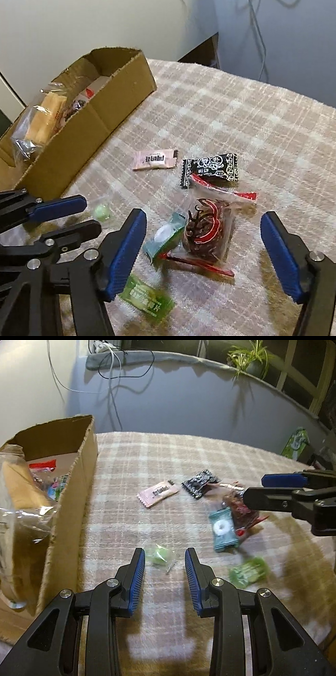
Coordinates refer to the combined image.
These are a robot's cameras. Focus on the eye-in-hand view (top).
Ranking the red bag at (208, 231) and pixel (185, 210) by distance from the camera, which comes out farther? Pixel (185, 210) is further.
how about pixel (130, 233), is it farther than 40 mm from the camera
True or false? true
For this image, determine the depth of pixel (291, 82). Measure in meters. Somewhere near 0.556 m.
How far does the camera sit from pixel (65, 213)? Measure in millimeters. Maybe 184 mm.
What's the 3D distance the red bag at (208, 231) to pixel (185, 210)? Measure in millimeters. Estimated: 48 mm.
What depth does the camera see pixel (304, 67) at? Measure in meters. Depth: 0.480 m.
